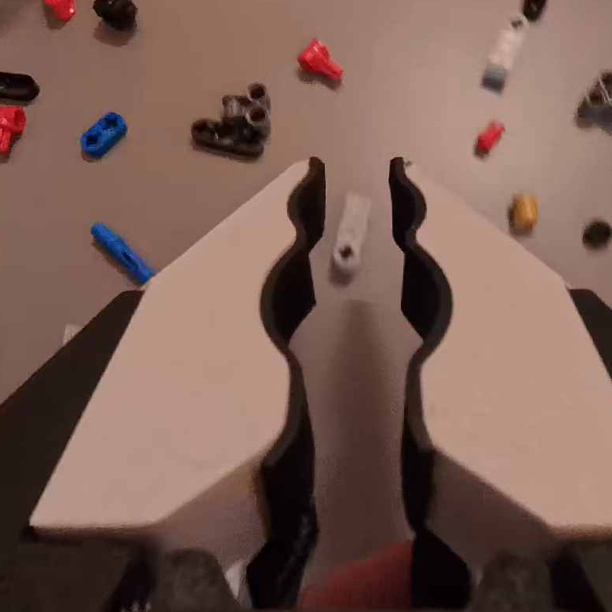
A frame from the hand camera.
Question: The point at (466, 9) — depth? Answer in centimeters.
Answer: 20.4 cm.

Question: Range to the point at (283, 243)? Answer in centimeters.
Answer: 10.4 cm.

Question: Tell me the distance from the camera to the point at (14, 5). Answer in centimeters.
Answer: 21.7 cm.

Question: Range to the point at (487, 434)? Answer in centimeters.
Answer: 7.4 cm.

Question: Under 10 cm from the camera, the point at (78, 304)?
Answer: No.

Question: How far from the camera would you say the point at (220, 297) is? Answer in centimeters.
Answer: 9.4 cm.

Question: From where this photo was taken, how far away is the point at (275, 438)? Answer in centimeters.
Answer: 7.5 cm.

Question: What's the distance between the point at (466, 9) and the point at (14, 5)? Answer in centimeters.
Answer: 15.7 cm.

